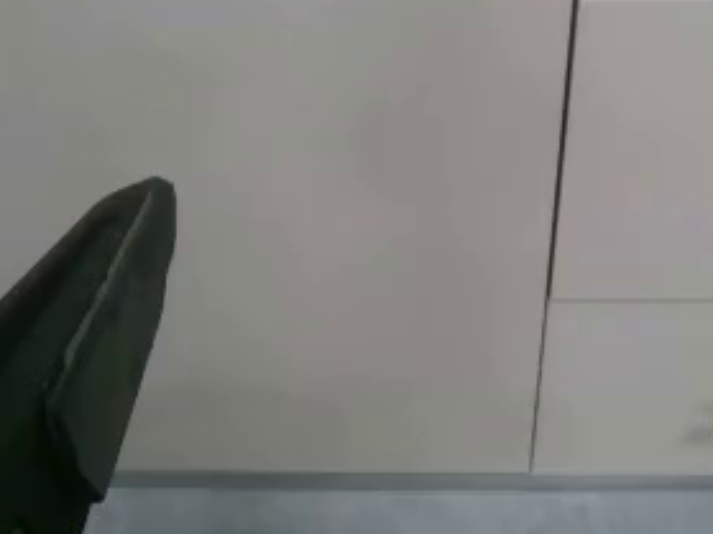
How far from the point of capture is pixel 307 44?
19.53 inches

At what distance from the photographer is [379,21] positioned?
1.578 ft

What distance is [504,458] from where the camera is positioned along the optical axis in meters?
0.831

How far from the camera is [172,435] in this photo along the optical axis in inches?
35.11

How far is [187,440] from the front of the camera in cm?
89.2

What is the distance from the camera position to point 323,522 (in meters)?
0.782

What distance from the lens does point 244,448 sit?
2.899 feet

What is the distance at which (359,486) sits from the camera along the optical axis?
0.821m
